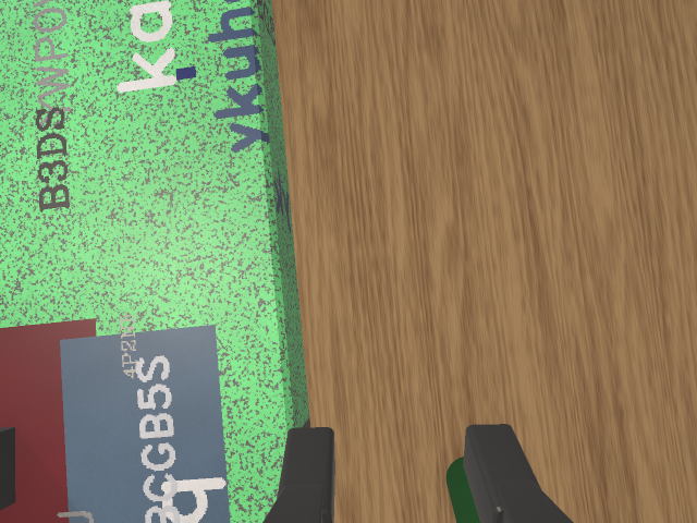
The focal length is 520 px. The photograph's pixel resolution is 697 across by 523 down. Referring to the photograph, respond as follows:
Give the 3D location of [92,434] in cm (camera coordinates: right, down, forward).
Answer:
(-8.1, 5.5, 16.5)

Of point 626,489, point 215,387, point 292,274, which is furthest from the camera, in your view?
point 626,489

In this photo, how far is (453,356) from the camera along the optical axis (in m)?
1.051

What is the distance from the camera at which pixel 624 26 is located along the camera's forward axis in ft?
3.502

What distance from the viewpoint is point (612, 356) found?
40.18 inches

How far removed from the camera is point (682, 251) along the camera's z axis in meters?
1.023

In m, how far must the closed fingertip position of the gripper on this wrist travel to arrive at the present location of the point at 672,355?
1.102

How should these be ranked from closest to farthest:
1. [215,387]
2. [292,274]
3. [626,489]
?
1. [215,387]
2. [292,274]
3. [626,489]

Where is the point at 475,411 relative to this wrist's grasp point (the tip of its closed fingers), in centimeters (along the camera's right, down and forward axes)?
(24.3, 26.0, 92.9)

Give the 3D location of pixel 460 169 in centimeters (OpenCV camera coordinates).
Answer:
(23.2, -19.1, 107.8)

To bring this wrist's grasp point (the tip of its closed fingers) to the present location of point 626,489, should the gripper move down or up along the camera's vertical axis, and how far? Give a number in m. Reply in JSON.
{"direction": "down", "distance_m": 0.400}

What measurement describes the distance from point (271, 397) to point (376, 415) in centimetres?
94.1

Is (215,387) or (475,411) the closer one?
(215,387)

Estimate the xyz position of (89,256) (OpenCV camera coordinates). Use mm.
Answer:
(-84, -2, 169)

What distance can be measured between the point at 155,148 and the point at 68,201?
34 mm

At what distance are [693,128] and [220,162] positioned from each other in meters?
1.162

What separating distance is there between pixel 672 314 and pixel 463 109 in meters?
0.581

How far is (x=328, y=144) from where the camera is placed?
1110 mm

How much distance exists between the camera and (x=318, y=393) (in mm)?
1072

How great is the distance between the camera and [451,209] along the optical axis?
3.523ft

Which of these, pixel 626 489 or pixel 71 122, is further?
pixel 626 489

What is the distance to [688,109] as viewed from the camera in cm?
104.2

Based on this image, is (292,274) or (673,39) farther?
(673,39)

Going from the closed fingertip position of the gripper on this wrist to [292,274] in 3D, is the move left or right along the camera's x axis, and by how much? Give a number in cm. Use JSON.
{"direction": "left", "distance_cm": 3.1}

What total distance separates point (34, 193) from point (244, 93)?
0.256ft

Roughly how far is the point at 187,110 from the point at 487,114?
3.303 feet

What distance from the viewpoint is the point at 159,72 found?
6.76 inches
